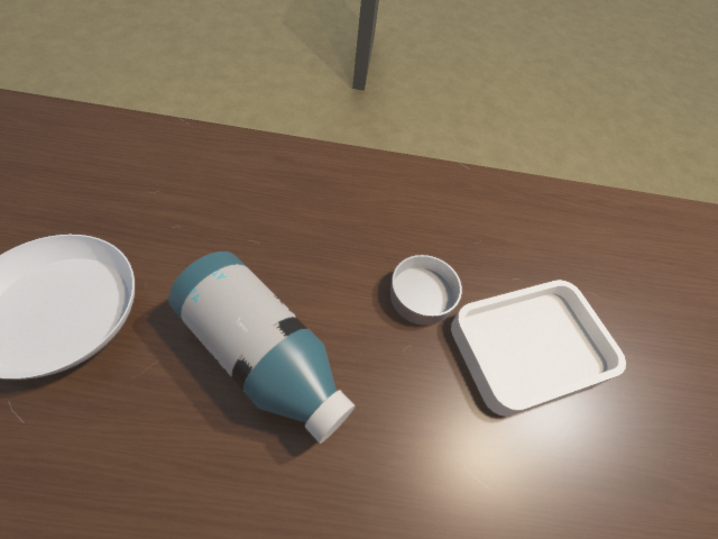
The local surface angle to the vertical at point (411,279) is 90 degrees.
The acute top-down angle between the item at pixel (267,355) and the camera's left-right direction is 44 degrees.
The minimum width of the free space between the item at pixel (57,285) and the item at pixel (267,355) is 29 millimeters.
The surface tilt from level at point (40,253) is 62 degrees.
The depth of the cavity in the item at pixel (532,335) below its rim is 14 millimeters.
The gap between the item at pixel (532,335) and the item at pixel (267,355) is 96 millimeters.
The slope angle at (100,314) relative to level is 0 degrees.
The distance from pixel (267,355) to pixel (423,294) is 144 millimeters.
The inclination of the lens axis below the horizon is 57 degrees.
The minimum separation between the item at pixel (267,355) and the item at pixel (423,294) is 71 millimeters.
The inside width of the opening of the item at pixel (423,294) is 53 millimeters.
